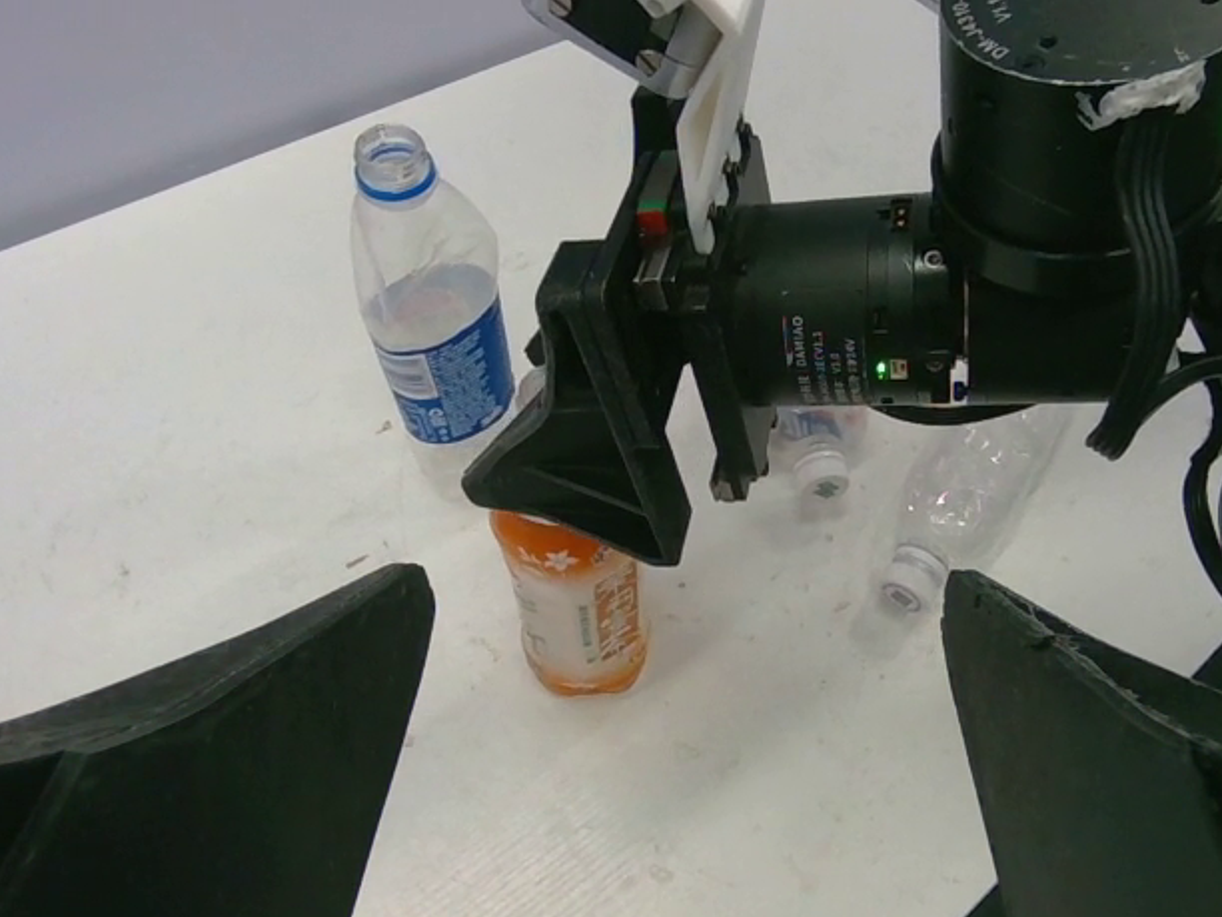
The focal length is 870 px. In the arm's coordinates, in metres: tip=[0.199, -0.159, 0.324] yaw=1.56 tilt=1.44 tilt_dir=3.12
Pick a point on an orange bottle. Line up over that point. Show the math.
Orange bottle: at (574, 576)
Where the gripper would land: (640, 866)
Gap right in the picture ≈ -0.034 m
Gap up in the picture ≈ 0.079 m
Picture right, in the arm's axes = (cos(yaw), sin(yaw)) = (cos(1.56), sin(1.56)) = (0.011, 1.000)
Picture up, in the arm's axes = (-sin(yaw), cos(yaw)) = (-1.000, 0.011)
Move = gap right × picture right + gap up × picture up = -0.034 × (0.011, 1.000) + 0.079 × (-1.000, 0.011) = (-0.079, -0.033) m
Goal = tip + move = (0.199, -0.159) + (-0.079, -0.033) = (0.120, -0.192) m
Distance to move = √((-0.079)² + (-0.033)²) = 0.086 m
Lined up to begin with (within 0.02 m)? 0.086 ≥ 0.02, so no
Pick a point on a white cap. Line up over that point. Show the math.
White cap: at (915, 576)
Where the gripper would land: (640, 866)
Gap right in the picture ≈ 0.138 m
Gap up in the picture ≈ 0.143 m
Picture right, in the arm's axes = (cos(yaw), sin(yaw)) = (cos(1.56), sin(1.56)) = (0.011, 1.000)
Picture up, in the arm's axes = (-sin(yaw), cos(yaw)) = (-1.000, 0.011)
Move = gap right × picture right + gap up × picture up = 0.138 × (0.011, 1.000) + 0.143 × (-1.000, 0.011) = (-0.141, 0.140) m
Goal = tip + move = (0.199, -0.159) + (-0.141, 0.140) = (0.058, -0.019) m
Distance to move = √((-0.141)² + 0.140²) = 0.199 m
Lined up to begin with (within 0.02 m)? 0.199 ≥ 0.02, so no
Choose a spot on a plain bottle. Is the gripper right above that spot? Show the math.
Plain bottle: at (428, 254)
Where the gripper would land: (640, 866)
Gap right in the picture ≈ -0.105 m
Gap up in the picture ≈ 0.208 m
Picture right, in the arm's axes = (cos(yaw), sin(yaw)) = (cos(1.56), sin(1.56)) = (0.011, 1.000)
Picture up, in the arm's axes = (-sin(yaw), cos(yaw)) = (-1.000, 0.011)
Move = gap right × picture right + gap up × picture up = -0.105 × (0.011, 1.000) + 0.208 × (-1.000, 0.011) = (-0.209, -0.103) m
Goal = tip + move = (0.199, -0.159) + (-0.209, -0.103) = (-0.010, -0.262) m
Distance to move = √((-0.209)² + (-0.103)²) = 0.233 m
Lined up (within 0.02 m)? 0.233 ≥ 0.02, so no
